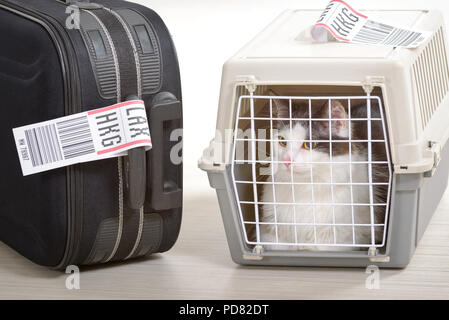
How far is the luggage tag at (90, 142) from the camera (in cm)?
177.5
